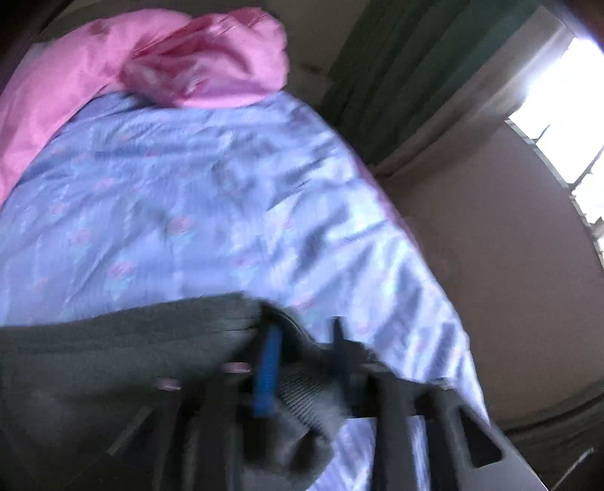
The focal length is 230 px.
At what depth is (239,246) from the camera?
199 mm

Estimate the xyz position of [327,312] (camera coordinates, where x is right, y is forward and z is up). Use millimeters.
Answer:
(20, 201, -46)

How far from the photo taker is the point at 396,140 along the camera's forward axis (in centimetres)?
102.5

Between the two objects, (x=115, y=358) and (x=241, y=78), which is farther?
(x=241, y=78)

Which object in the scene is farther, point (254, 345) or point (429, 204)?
point (429, 204)

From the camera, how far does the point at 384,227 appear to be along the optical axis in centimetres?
29.5

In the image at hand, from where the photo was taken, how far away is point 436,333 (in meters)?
0.225

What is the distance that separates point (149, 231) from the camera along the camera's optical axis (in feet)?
0.548

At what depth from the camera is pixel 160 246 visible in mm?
166

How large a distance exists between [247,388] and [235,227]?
0.521 feet

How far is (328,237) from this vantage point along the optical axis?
246 mm

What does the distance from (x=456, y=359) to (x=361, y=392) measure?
215mm

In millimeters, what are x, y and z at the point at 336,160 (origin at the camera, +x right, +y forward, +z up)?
(52, 354, 163)

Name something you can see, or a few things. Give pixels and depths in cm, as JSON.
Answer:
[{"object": "ribbed waistband", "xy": [302, 389], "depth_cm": 9.6}]

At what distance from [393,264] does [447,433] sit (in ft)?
0.756

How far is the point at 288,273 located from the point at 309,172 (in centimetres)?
16.3

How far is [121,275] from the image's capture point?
0.139 metres

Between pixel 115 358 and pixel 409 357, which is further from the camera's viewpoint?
pixel 409 357
